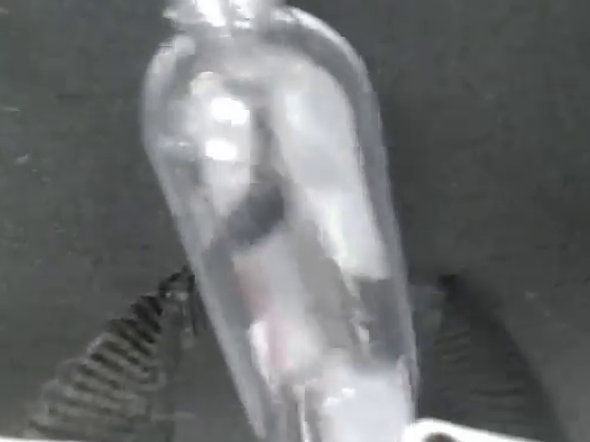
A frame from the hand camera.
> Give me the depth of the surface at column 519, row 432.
roughly 9.1 cm
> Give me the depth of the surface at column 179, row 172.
roughly 12.7 cm
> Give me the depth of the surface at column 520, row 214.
roughly 13.0 cm
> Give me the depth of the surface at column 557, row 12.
roughly 10.9 cm
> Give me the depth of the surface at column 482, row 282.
roughly 13.8 cm
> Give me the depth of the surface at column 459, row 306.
roughly 12.7 cm
